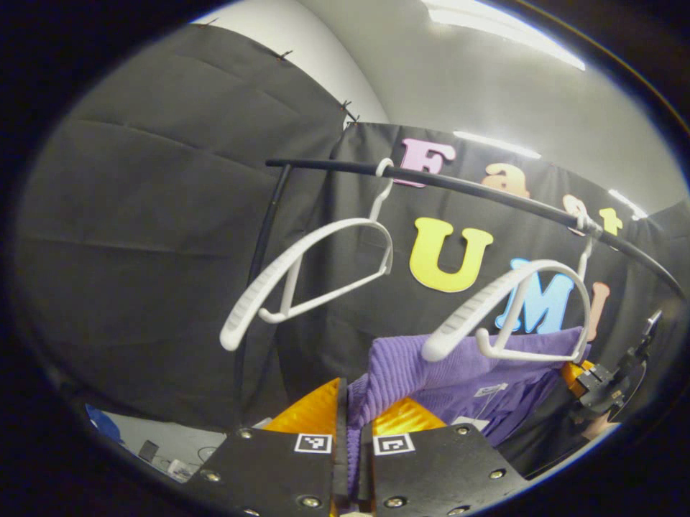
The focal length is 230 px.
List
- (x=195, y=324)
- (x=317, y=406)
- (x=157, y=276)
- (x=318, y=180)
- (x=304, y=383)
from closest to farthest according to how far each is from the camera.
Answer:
(x=317, y=406), (x=157, y=276), (x=195, y=324), (x=304, y=383), (x=318, y=180)

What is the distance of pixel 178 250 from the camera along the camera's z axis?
615 millimetres

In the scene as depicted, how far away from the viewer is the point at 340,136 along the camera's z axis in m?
1.219

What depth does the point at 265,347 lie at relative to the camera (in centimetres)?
94.2

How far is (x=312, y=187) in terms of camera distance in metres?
1.083

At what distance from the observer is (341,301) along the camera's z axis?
0.911 meters

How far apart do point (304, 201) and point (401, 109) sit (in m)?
2.425

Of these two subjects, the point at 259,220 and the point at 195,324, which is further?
the point at 259,220

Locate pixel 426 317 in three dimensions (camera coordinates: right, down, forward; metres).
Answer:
(0.300, 0.244, 0.781)

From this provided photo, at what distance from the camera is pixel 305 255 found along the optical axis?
105.6cm

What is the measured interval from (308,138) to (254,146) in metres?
0.355

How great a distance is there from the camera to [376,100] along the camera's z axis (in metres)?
2.078

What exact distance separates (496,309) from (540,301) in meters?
0.198

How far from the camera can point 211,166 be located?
65.0 centimetres

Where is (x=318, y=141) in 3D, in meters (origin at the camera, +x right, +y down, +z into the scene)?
(-0.142, -0.713, 1.082)

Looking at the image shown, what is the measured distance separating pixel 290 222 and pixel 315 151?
0.472 metres

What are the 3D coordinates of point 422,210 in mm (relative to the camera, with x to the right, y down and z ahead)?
(341, -241, 953)

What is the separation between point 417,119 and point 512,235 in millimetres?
2597

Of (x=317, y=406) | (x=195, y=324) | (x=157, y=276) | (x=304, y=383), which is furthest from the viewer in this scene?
(x=304, y=383)

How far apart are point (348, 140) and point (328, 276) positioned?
89.6 cm

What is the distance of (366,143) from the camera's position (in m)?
1.140

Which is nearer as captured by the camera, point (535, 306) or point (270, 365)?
point (535, 306)

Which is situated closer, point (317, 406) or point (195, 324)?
point (317, 406)
